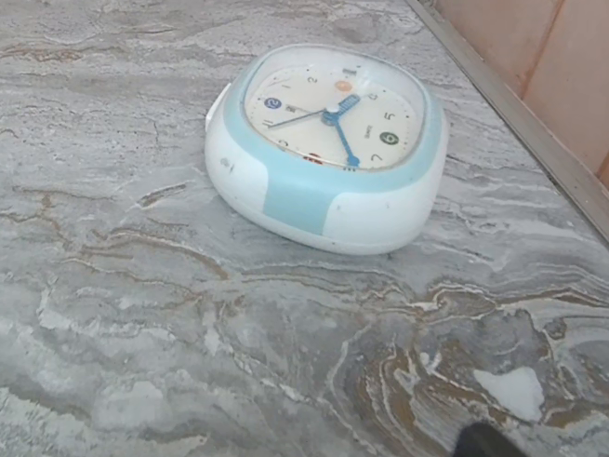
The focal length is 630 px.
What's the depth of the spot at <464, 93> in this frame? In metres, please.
0.362 metres
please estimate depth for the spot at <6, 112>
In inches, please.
11.6 inches
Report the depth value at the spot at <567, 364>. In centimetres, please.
26.1 centimetres
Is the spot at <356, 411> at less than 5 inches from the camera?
no
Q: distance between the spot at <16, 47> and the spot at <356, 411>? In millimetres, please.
258 millimetres
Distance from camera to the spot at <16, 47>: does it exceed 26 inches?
no
